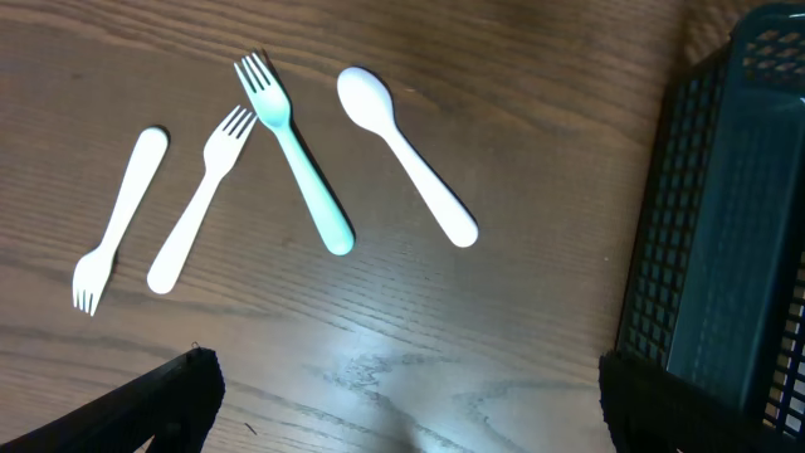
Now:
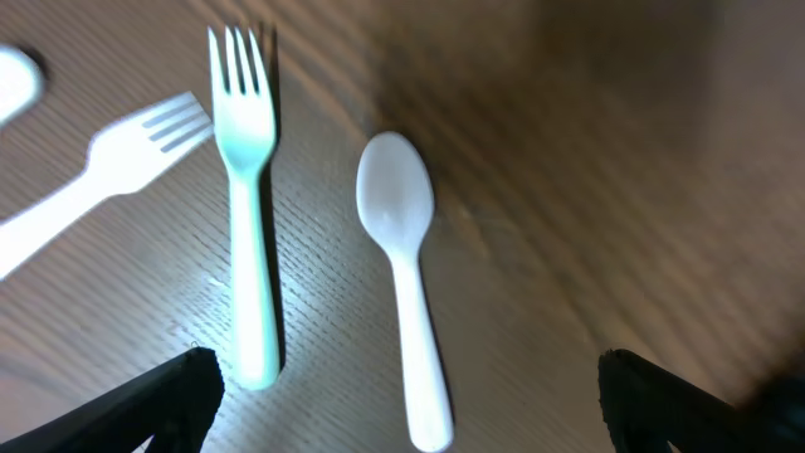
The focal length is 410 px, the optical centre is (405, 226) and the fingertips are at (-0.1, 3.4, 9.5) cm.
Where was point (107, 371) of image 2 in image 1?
[260, 287]
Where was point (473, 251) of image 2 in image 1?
[426, 108]
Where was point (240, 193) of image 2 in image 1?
[283, 138]
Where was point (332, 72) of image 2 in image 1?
[301, 54]
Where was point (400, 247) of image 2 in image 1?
[383, 126]
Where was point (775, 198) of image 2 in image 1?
out of view
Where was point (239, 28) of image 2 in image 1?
[247, 55]
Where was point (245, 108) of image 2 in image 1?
[267, 95]
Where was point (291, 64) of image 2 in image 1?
[279, 62]
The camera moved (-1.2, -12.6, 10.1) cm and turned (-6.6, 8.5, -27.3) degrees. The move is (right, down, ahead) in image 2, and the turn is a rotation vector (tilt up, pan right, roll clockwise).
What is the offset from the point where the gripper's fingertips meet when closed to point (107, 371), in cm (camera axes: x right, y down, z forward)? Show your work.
Match in image 1: (260, 287)
Lens distortion: small
With the camera's turn undone = (260, 287) rotated by (6.6, -8.5, 27.3) degrees = (188, 151)
Shift in y = 151 - 371 = -220 px
Pixels from centre = 151 - 226 = -75 px
Depth = (focal length * move down - pixels from centre * move ahead) / shift = (410 * (-12.6) - (-75) * 10.1) / (-220) = (-5166 - (-757.5)) / (-220) = -4408.5 / (-220) = 20.0 cm
Right of the camera: about -14.8 cm
Down from the camera: about 7.2 cm
Offset = (right, down, depth) - fingertips = (-14.8, 7.2, 20.0) - (-0.1, 3.4, 9.5) = (-14.7, 3.8, 10.5) cm
Between the fingers? no
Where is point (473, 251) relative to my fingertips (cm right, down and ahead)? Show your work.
Match in image 1: (426, 108)
Lens distortion: small
With the camera's turn undone = (426, 108) rotated by (6.6, -8.5, 27.3) degrees = (432, 67)
Shift in y = 67 - 251 = -184 px
Pixels from centre = 67 - 226 = -159 px
Depth = (focal length * move down - pixels from centre * move ahead) / shift = (410 * (-12.6) - (-159) * 10.1) / (-184) = (-5166 - (-1605.9)) / (-184) = -3560.1 / (-184) = 19.3 cm
Right of the camera = (x - centre x) * depth / focal length = (473 - 405) * 19.3 / 410 = 3.2 cm
Down from the camera = (y - centre y) * depth / focal length = (251 - 226) * 19.3 / 410 = 1.2 cm
Offset = (right, down, depth) - fingertips = (3.2, 1.2, 19.3) - (-0.1, 3.4, 9.5) = (3.3, -2.2, 9.8) cm
Between the fingers? no
